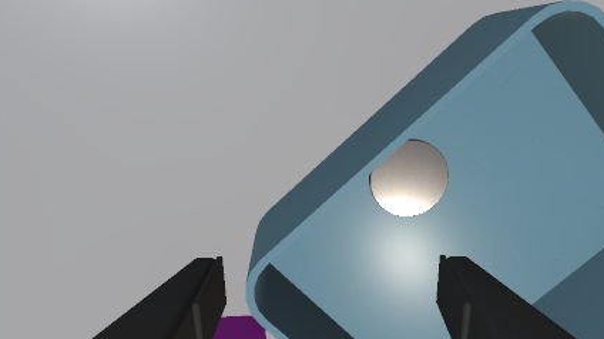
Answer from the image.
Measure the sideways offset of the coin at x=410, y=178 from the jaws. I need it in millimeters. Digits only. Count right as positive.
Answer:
+23
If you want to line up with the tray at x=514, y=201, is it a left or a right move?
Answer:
right
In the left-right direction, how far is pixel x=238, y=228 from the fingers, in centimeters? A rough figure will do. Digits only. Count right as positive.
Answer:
-3
